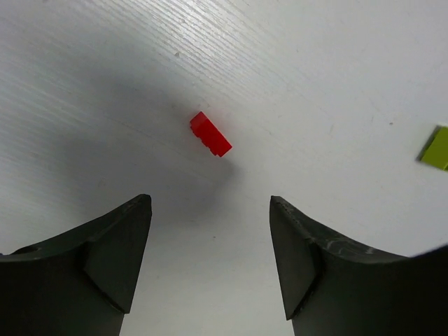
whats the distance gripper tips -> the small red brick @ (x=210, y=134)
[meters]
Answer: Measured at the fingertips, my distance to the small red brick @ (x=210, y=134) is 0.037 m.
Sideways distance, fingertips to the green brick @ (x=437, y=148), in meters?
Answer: Compared with the fingertips, the green brick @ (x=437, y=148) sits off to the side by 0.180 m to the right.
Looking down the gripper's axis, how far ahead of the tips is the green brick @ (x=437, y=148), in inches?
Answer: The approach depth from the fingertips to the green brick @ (x=437, y=148) is about 2.8 in.
